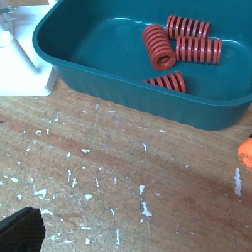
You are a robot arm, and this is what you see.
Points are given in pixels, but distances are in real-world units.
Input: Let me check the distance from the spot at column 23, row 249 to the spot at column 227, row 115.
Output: 18.2 cm.
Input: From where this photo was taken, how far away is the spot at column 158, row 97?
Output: 21.8 cm.
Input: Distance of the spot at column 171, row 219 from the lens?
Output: 21.1 cm.
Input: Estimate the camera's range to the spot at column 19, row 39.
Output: 35.1 cm.
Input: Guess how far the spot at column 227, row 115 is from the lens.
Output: 20.8 cm.
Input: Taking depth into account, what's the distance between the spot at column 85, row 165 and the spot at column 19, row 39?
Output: 21.2 cm.
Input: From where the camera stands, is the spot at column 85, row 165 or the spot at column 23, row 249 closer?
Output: The spot at column 23, row 249.
